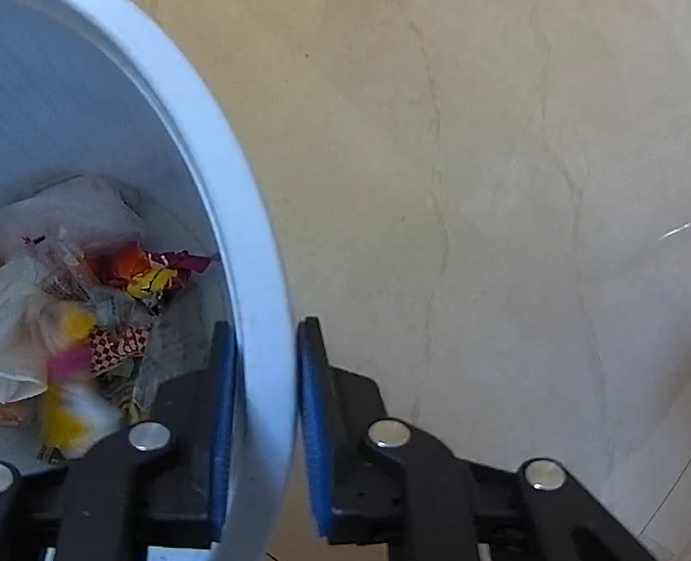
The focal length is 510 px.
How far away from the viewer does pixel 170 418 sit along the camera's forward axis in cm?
8.4

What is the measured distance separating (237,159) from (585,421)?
427mm

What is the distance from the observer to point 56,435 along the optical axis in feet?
0.908

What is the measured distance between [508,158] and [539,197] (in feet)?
0.140

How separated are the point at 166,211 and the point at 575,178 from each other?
347mm

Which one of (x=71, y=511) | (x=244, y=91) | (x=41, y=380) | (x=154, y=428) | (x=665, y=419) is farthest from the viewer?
(x=665, y=419)

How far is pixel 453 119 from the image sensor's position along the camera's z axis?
0.404 metres

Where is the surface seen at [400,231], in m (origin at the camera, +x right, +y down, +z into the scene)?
(0.043, -0.036, 0.391)

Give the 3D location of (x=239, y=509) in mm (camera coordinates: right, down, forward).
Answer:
(-21, 51, 104)

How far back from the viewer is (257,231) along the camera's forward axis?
0.354ft

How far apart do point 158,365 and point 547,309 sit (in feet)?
1.017

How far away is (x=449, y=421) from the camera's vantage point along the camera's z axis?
15.46 inches

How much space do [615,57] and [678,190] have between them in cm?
15.2

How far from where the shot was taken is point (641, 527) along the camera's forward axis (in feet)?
1.427

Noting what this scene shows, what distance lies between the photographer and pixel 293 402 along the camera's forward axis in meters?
0.107

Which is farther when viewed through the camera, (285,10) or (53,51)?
(285,10)

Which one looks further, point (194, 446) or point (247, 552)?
point (247, 552)

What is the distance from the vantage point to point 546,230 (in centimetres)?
41.7

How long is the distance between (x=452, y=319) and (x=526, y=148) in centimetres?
16.1

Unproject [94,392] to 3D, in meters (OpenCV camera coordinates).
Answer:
(-0.155, 0.076, 0.292)

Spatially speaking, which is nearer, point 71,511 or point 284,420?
point 71,511

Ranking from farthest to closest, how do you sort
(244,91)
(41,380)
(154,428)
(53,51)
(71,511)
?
(244,91), (41,380), (53,51), (154,428), (71,511)

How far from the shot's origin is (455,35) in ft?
1.340
